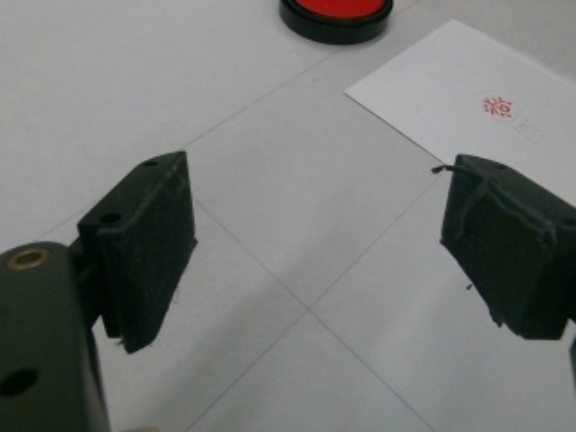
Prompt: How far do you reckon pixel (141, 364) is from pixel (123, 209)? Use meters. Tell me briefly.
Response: The distance is about 0.073 m.

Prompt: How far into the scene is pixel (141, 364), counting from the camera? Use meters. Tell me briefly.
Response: I'd estimate 0.130 m.

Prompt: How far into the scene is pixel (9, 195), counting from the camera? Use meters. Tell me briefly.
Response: It's roughly 0.161 m from the lens.

